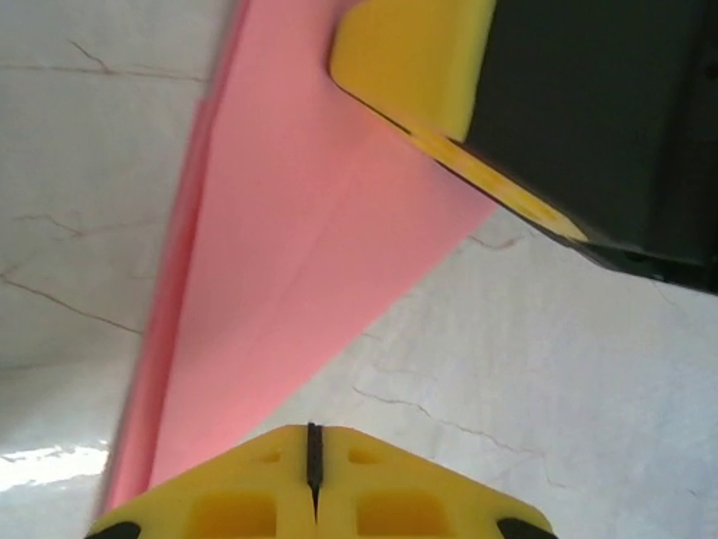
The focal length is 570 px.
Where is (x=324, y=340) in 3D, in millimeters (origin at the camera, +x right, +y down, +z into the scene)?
(-9, 17, 140)

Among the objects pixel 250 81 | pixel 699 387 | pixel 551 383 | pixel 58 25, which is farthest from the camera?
pixel 699 387

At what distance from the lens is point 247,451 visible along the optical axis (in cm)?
7.9

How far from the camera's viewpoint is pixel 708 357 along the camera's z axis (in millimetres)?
306

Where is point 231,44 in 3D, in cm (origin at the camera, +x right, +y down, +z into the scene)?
(-2.5, -4.5, 10.8)

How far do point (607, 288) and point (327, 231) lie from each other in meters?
0.137

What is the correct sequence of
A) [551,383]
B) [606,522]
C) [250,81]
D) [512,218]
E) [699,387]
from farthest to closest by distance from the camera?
1. [699,387]
2. [606,522]
3. [551,383]
4. [512,218]
5. [250,81]

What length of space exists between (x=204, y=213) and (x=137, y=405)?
0.134 feet

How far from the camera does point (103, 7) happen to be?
0.092 meters

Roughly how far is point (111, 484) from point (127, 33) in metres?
0.087

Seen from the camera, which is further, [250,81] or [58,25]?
[250,81]

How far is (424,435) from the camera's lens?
17.2 cm

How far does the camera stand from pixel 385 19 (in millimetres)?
109

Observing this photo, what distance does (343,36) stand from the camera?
0.118m

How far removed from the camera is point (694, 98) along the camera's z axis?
0.097 metres

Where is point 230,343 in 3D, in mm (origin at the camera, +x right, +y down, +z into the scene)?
(-28, 16, 123)

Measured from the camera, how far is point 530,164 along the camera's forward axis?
9.7cm

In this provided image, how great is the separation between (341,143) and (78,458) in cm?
8.6

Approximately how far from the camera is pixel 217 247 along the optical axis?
11.6cm

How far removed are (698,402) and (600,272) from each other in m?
0.142

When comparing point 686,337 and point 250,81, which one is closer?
point 250,81

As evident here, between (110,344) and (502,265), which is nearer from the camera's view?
(110,344)

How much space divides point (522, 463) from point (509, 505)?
154 millimetres
